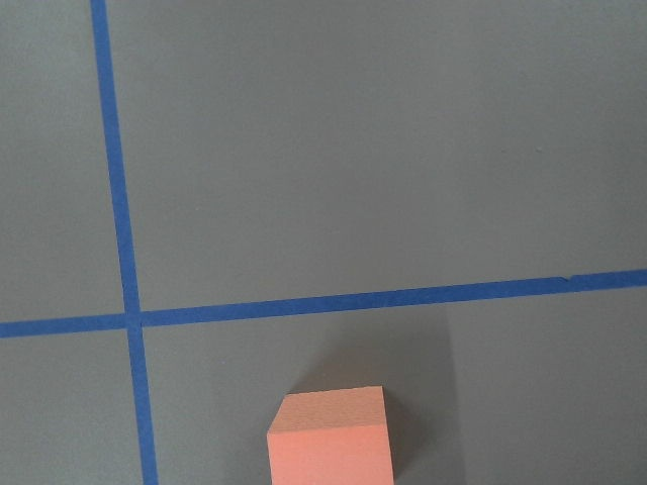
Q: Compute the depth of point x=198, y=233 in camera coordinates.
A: 29.4 centimetres
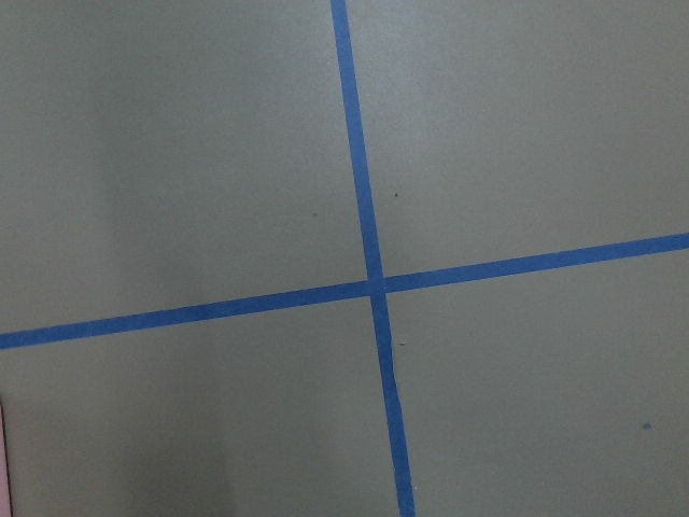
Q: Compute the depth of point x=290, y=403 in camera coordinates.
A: 31.3 centimetres
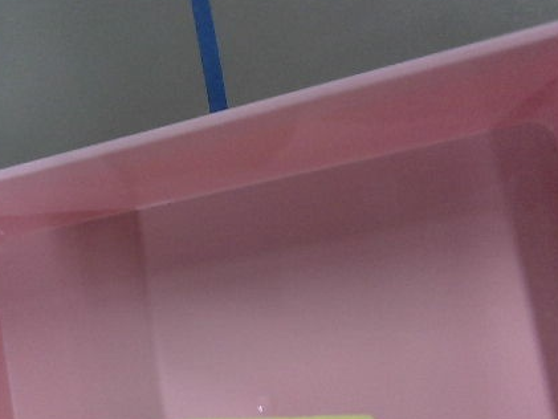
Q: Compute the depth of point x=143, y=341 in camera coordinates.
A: 32.2 centimetres
